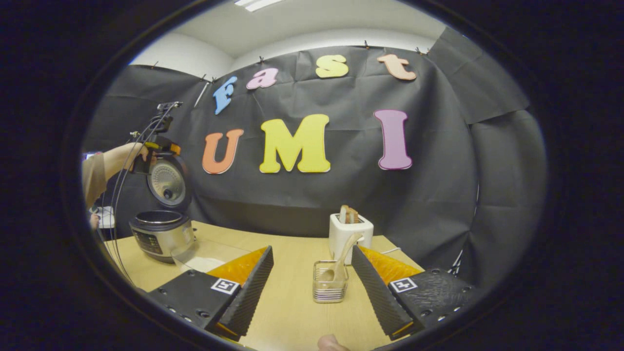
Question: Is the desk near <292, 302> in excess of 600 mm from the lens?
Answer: Nope

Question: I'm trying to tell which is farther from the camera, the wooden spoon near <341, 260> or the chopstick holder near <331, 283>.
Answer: The wooden spoon

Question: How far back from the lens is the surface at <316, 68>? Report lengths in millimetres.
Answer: About 691 mm

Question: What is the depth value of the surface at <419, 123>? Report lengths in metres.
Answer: About 0.538 m

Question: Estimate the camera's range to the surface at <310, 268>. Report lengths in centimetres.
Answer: About 45.4 cm

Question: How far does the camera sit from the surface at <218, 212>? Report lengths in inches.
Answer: About 34.0 in

